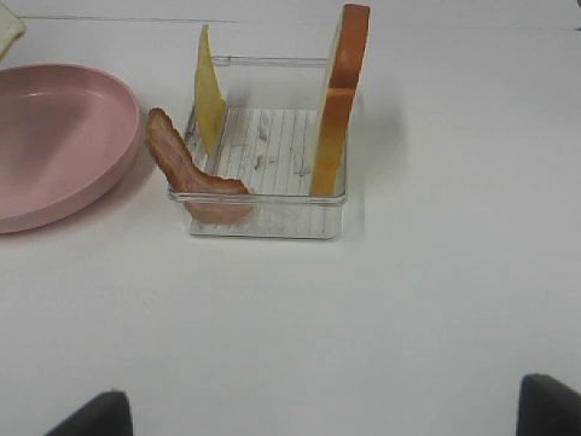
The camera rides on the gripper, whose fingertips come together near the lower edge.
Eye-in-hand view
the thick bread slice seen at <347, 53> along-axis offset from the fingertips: 348 mm.
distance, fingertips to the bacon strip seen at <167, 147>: 352 mm.
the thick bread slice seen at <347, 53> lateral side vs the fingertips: Right.
